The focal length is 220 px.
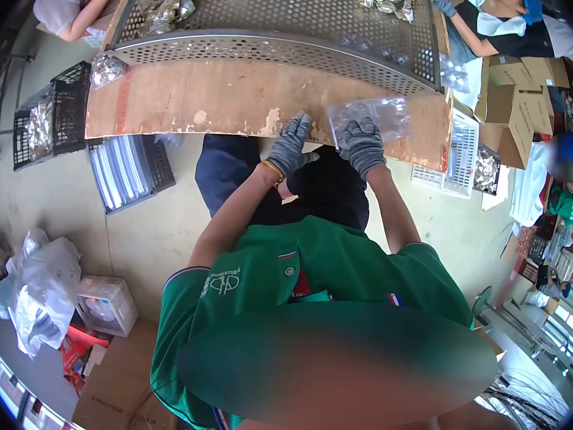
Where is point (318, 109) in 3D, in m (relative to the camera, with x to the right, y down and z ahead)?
(0.079, -0.265, 0.508)

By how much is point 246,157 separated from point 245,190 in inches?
5.72

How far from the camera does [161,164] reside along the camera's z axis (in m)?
0.891

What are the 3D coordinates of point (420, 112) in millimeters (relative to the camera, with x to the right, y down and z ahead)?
(422, -328, 554)

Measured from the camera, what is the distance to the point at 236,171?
504 mm

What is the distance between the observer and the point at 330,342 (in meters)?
0.179

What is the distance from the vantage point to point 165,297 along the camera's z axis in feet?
0.915

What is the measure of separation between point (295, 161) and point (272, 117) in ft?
0.458

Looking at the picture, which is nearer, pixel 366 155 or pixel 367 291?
pixel 367 291

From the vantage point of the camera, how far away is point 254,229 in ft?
1.256

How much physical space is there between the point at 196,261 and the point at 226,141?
299mm

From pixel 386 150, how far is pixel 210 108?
19.15 inches

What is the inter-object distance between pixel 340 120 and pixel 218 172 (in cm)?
32.2

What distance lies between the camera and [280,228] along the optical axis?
35.0 cm

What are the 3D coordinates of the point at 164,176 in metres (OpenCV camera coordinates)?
(-0.557, -0.177, 0.889)

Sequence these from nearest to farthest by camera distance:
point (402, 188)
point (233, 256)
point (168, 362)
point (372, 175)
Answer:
1. point (168, 362)
2. point (233, 256)
3. point (372, 175)
4. point (402, 188)

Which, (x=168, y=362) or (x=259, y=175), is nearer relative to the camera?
(x=168, y=362)

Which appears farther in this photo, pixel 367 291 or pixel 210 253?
pixel 210 253

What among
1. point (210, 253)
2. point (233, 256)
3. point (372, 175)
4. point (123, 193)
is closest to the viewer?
point (233, 256)

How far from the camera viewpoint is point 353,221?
0.518 metres

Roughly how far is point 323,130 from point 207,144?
292mm

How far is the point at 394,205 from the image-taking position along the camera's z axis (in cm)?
39.7

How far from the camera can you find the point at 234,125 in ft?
1.611
